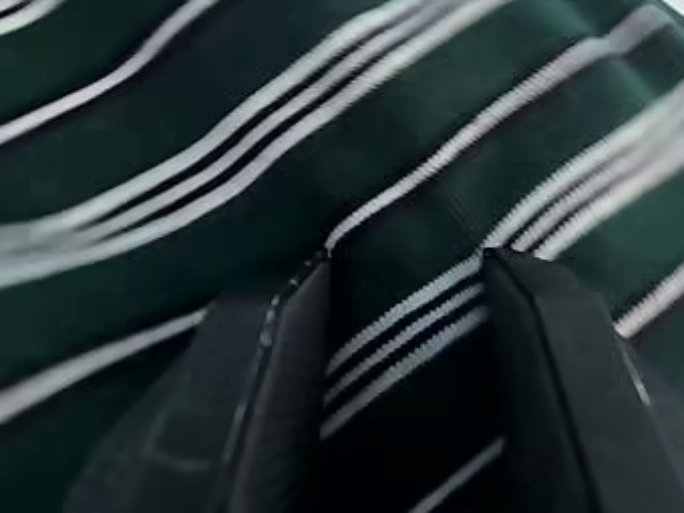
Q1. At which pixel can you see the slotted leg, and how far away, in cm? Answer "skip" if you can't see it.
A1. skip

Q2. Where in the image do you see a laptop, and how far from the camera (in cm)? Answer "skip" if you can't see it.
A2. skip

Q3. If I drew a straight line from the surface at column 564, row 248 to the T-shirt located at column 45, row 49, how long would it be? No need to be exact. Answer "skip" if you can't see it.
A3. around 9 cm

